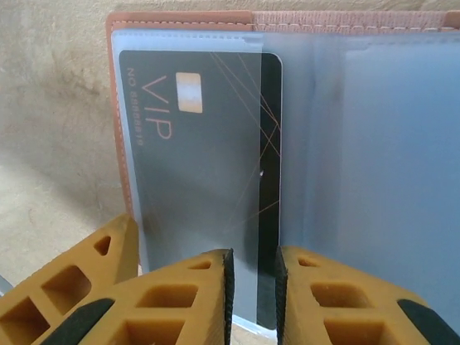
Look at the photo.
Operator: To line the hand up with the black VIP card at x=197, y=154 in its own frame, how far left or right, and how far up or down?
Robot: 0.018m to the left / 0.026m up
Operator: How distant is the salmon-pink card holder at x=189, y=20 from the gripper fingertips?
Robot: 0.074m
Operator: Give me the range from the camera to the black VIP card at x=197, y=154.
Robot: 0.098m
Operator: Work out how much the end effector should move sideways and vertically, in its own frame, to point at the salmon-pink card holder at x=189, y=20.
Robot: 0.020m to the left / 0.062m up
